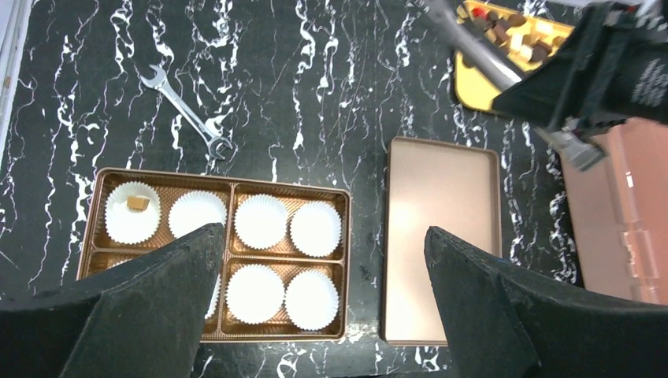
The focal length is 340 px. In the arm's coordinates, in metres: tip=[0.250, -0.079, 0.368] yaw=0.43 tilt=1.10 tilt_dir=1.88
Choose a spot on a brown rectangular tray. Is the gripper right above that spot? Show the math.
Brown rectangular tray: at (103, 252)
Where the gripper would land: (267, 253)
Error right in the image: about -0.195 m
Error up in the image: about -0.003 m
Image right, in the arm's axes = (cos(yaw), sin(yaw)) = (cos(0.43), sin(0.43)) = (0.909, 0.417)
Image up, in the arm's axes = (-sin(yaw), cos(yaw)) = (-0.417, 0.909)
Move = error right * image right + error up * image up = -0.195 * (0.909, 0.417) + (-0.003) * (-0.417, 0.909) = (-0.176, -0.084) m
New position = tip + move = (0.250, -0.079) + (-0.176, -0.084) = (0.074, -0.163) m
Distance to move = sqrt((-0.176)^2 + (-0.084)^2) = 0.195 m
Lined up (within 0.02 m)? 0.195 >= 0.02, so no
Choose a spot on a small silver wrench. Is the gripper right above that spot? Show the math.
Small silver wrench: at (217, 142)
Where the gripper would land: (267, 253)
Error right in the image: about -0.077 m
Error up in the image: about 0.160 m
Image right, in the arm's axes = (cos(yaw), sin(yaw)) = (cos(0.43), sin(0.43)) = (0.909, 0.417)
Image up, in the arm's axes = (-sin(yaw), cos(yaw)) = (-0.417, 0.909)
Move = error right * image right + error up * image up = -0.077 * (0.909, 0.417) + 0.160 * (-0.417, 0.909) = (-0.137, 0.113) m
New position = tip + move = (0.250, -0.079) + (-0.137, 0.113) = (0.113, 0.034) m
Distance to move = sqrt((-0.137)^2 + 0.113^2) = 0.178 m
Lined up (within 0.02 m)? 0.178 >= 0.02, so no
